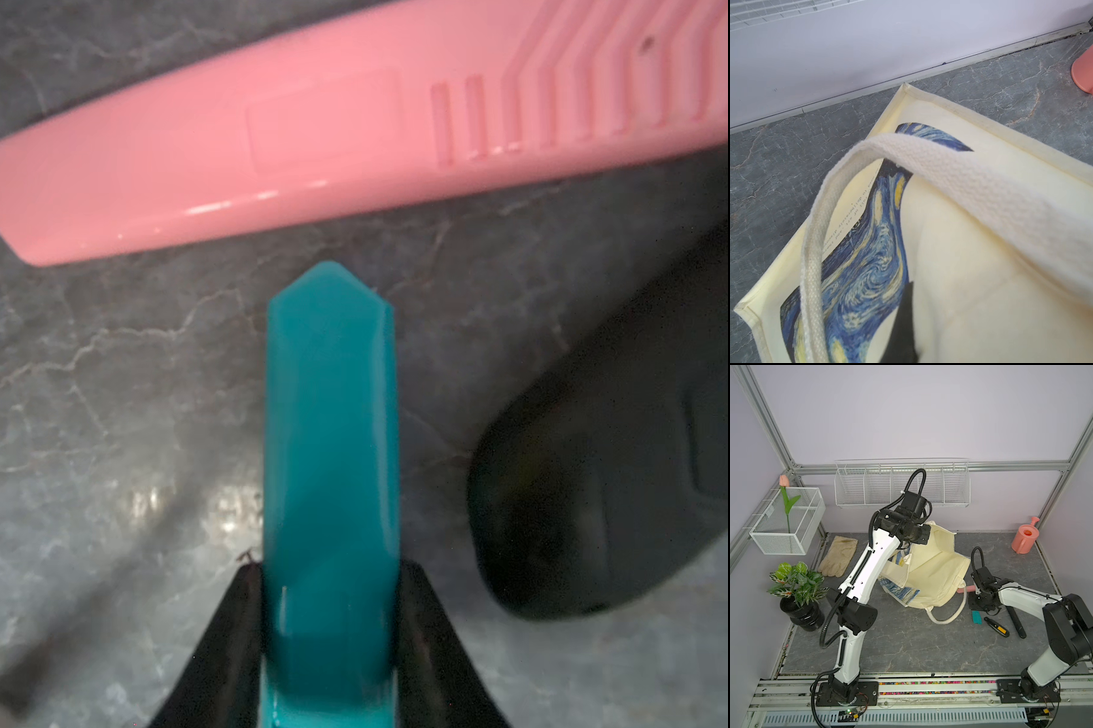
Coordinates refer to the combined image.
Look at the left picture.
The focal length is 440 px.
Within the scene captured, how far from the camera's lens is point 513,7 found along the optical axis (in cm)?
6.7

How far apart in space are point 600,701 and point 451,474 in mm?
63

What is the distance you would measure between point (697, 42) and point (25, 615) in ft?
0.588

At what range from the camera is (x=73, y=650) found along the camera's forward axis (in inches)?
4.46

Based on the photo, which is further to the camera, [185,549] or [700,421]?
[185,549]

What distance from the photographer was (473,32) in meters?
0.068

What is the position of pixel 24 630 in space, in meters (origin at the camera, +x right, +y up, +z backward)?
(-0.092, -0.067, -0.112)

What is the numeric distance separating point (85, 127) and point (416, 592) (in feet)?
0.339

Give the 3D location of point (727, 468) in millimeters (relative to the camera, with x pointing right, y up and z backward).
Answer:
(55, -15, -74)

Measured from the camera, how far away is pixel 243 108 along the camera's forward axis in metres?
0.074

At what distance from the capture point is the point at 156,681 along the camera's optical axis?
4.51 inches

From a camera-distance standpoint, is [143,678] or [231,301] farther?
[143,678]

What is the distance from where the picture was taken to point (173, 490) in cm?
10.2

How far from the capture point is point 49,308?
92 millimetres

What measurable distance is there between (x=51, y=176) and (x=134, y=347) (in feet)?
0.116

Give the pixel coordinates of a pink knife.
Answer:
(371, 131)

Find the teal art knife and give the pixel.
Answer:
(331,438)

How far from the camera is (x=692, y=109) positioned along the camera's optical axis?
0.069 m
